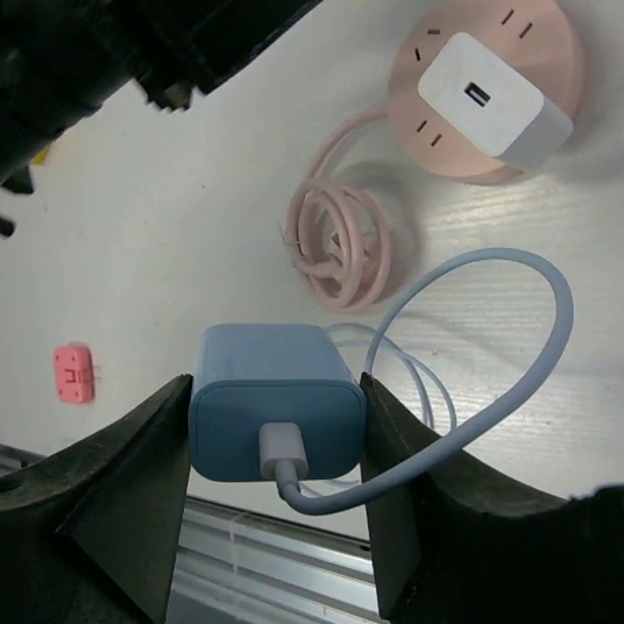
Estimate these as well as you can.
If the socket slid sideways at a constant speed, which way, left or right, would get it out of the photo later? left
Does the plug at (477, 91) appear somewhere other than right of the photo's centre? no
